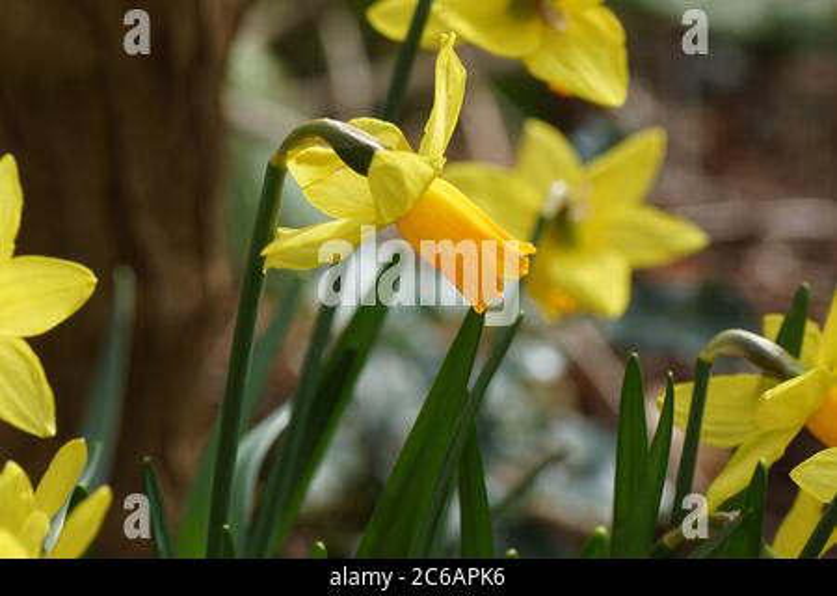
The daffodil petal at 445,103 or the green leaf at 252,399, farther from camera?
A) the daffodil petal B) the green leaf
B
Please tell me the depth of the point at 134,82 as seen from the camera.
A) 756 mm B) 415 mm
A
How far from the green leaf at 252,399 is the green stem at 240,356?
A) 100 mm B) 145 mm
B
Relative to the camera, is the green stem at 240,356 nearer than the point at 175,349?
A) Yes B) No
A
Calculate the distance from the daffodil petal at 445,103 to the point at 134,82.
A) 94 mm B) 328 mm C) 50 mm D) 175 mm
B
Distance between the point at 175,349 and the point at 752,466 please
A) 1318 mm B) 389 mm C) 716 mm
B
